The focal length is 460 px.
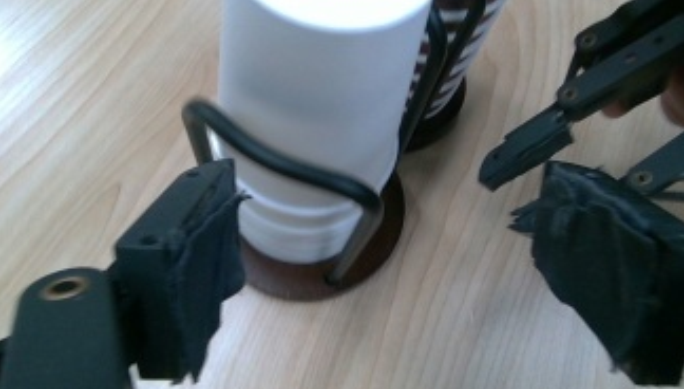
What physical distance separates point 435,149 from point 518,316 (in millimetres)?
108

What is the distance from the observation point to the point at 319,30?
11.5 cm

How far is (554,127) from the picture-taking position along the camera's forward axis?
177 mm

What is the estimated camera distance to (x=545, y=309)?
0.253 metres

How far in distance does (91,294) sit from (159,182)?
0.202 m

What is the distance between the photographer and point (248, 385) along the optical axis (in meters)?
0.220

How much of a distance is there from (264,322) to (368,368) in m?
0.057

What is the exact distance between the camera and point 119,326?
62mm

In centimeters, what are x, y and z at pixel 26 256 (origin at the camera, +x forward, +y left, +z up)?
(23.2, 16.0, -3.2)

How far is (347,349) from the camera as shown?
0.232 metres

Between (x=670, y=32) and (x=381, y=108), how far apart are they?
114 millimetres

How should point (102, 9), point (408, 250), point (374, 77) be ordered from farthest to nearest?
1. point (102, 9)
2. point (408, 250)
3. point (374, 77)

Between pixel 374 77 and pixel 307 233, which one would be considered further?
pixel 307 233

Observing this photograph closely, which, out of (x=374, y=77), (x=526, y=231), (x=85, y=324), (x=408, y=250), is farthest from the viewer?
(x=408, y=250)

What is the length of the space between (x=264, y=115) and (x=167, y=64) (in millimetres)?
182

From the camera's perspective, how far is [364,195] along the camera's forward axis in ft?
0.430

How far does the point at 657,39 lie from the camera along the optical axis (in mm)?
167

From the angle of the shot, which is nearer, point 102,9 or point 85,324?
point 85,324

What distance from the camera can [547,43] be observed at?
335 millimetres

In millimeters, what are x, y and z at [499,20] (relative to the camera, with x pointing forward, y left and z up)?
(340, -118, 131)

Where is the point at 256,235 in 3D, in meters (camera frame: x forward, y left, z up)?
(0.215, 0.040, -0.019)

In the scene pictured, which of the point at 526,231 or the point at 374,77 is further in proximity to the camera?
the point at 526,231

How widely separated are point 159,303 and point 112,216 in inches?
7.78
